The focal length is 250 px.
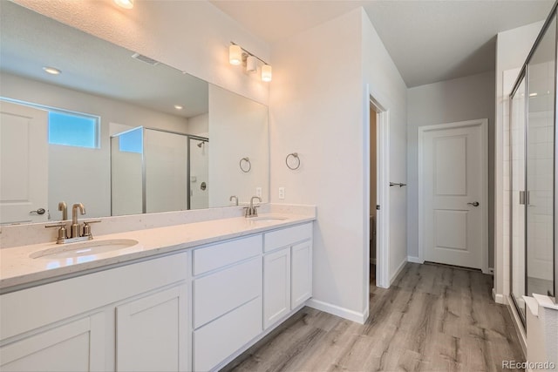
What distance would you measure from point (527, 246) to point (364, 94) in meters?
1.81

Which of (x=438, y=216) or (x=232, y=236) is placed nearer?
(x=232, y=236)

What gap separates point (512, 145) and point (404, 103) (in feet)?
5.24

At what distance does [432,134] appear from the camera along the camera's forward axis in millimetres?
3732

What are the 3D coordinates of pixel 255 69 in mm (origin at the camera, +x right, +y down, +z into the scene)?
(-223, -1126, 2391)

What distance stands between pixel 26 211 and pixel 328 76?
7.55 ft

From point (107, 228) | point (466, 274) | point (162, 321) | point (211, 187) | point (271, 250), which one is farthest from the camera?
point (466, 274)

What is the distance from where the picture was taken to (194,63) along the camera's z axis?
197 cm

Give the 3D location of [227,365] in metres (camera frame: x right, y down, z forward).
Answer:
(-0.33, 1.16, 1.60)

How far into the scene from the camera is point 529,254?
6.35 feet

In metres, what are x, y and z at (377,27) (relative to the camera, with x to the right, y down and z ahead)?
(0.94, -1.52, 2.38)

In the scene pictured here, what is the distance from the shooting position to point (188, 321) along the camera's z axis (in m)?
1.29

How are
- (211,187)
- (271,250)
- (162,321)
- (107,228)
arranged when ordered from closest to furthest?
1. (162,321)
2. (107,228)
3. (271,250)
4. (211,187)

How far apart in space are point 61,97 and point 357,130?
6.59ft

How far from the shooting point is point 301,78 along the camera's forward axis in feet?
8.03

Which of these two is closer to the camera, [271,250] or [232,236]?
[232,236]

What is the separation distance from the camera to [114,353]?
1.02 m

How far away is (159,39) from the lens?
1.74m

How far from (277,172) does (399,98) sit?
7.05 ft

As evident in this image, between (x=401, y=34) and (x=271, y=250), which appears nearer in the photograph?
(x=271, y=250)

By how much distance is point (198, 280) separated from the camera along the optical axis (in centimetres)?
133

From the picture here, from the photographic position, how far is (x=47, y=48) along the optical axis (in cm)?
132

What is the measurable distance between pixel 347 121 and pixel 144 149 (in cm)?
163
